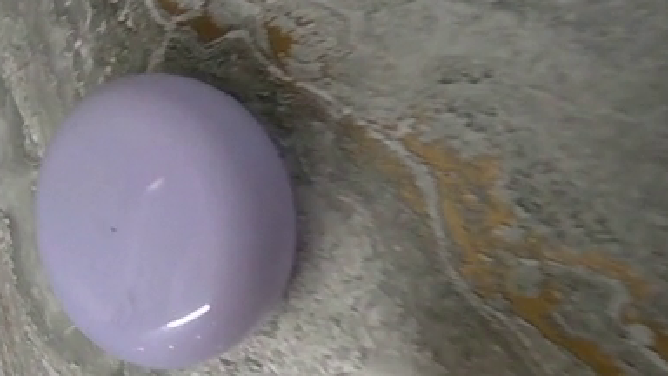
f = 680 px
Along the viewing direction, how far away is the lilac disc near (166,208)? 10.1 cm
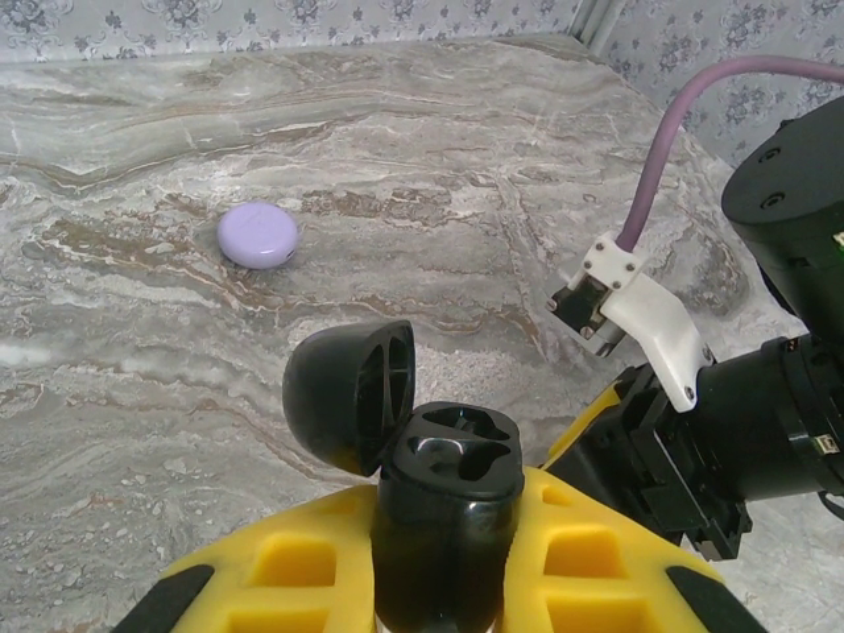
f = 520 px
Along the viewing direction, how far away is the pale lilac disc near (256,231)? 32.1 cm
